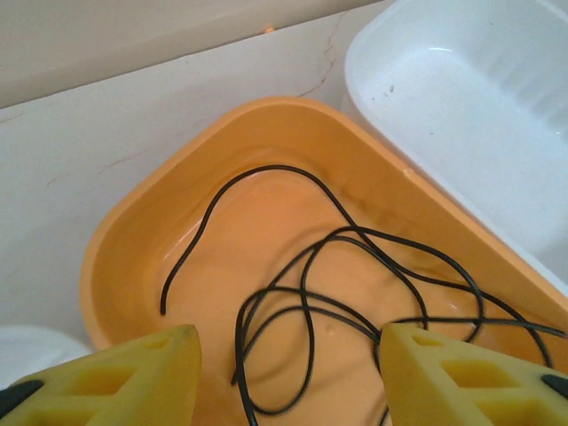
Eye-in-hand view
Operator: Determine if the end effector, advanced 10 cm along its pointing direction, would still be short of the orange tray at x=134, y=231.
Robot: no
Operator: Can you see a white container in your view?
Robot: Yes, at the upper right
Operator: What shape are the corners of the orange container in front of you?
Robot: Rounded
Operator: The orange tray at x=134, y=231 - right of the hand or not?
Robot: no
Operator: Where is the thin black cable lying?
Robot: In the orange container
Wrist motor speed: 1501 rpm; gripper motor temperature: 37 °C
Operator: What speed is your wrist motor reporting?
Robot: My wrist motor is reporting 1501 rpm.
